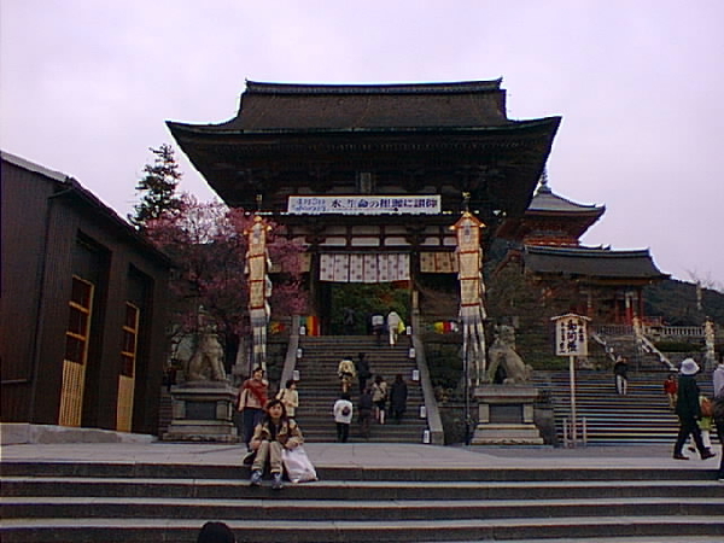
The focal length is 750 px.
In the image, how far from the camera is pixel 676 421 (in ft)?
66.4

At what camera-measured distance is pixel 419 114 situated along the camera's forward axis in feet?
100

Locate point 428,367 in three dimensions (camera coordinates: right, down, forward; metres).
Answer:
(1.98, 2.83, 22.19)

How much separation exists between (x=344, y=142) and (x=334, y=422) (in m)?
11.4

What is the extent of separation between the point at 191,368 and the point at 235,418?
6.56 ft

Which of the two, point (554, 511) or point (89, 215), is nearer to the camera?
point (554, 511)

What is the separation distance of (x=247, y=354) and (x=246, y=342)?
57 centimetres

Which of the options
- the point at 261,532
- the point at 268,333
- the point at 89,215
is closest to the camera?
the point at 261,532

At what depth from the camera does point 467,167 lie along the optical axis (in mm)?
26703

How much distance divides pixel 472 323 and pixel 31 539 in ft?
43.0

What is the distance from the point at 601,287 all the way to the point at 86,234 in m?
34.0

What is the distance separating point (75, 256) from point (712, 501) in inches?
410

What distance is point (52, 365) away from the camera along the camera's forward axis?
1163 centimetres

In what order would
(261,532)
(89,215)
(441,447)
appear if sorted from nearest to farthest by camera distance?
(261,532)
(89,215)
(441,447)

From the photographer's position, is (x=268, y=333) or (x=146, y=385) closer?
(x=146, y=385)

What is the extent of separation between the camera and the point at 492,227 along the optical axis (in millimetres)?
28188

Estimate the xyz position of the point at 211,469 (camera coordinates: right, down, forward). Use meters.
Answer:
(-1.66, 2.19, 8.29)

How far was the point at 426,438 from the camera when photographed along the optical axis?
1709 cm

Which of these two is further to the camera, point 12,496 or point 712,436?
point 712,436

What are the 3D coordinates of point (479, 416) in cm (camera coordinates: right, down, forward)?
(263, 325, 1680)

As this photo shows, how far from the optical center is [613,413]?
21.0m

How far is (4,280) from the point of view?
420 inches

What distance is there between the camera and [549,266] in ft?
133
